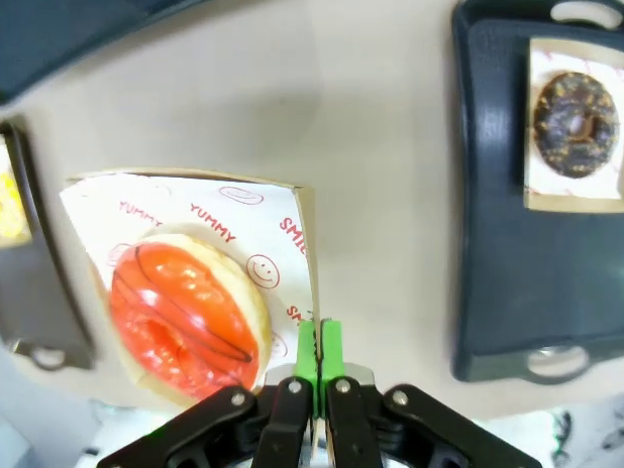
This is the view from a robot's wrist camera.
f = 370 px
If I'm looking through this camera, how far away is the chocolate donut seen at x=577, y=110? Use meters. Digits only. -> 0.229
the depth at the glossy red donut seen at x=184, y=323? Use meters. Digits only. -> 0.138
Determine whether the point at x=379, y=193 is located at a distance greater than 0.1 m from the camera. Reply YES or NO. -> YES
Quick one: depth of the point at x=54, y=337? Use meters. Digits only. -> 0.481
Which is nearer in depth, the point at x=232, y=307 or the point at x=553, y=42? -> point at x=232, y=307
